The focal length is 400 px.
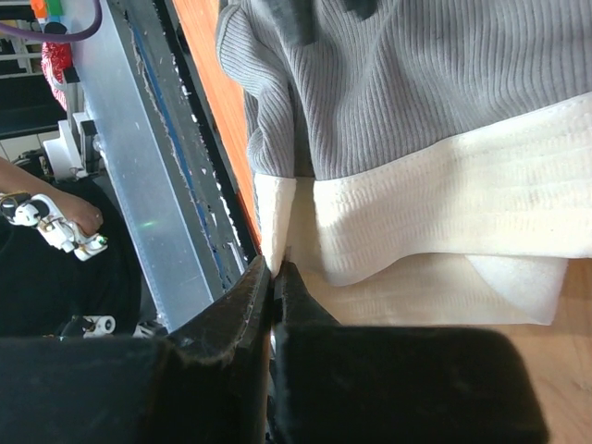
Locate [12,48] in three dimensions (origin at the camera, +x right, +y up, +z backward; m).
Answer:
(-2.890, 1.766, -3.953)

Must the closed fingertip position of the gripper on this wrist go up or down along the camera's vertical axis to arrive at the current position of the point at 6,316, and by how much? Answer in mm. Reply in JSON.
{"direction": "down", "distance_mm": 166}

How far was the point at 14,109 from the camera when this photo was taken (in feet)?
11.14

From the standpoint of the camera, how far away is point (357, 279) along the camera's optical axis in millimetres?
128

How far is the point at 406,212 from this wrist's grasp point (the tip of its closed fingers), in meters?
0.06

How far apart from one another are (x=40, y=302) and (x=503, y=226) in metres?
0.91

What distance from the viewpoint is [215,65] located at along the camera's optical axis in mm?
256

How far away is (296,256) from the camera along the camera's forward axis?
13.5 centimetres

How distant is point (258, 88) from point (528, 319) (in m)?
0.11

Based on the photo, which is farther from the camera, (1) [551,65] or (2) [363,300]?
(2) [363,300]

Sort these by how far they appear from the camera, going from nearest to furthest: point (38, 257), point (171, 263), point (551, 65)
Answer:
point (551, 65)
point (171, 263)
point (38, 257)

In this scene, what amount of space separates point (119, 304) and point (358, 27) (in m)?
0.87

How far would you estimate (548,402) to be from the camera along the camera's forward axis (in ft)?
0.42

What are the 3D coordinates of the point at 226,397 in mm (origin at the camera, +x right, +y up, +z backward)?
(-10, -24, -55)

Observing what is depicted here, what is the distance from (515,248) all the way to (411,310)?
1.88 inches

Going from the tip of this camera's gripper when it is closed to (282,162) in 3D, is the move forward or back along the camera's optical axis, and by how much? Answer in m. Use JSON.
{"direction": "back", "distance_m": 0.023}

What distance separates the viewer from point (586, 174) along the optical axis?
0.08 m

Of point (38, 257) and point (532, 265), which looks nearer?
point (532, 265)

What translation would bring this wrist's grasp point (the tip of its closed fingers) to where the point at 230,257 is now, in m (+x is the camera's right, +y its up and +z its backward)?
(-0.048, -0.013, -0.192)

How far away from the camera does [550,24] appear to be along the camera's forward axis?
88mm

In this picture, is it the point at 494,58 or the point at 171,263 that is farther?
the point at 171,263

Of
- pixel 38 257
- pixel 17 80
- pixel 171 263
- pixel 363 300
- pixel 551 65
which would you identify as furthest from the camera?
pixel 17 80

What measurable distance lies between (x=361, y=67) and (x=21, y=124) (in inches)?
157.79

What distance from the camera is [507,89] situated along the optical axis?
3.70 inches

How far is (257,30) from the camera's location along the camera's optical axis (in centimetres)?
14.6

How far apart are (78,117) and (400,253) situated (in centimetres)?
87.8

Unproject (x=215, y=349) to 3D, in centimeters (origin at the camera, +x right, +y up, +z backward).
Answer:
(-1.4, -2.2, -6.9)
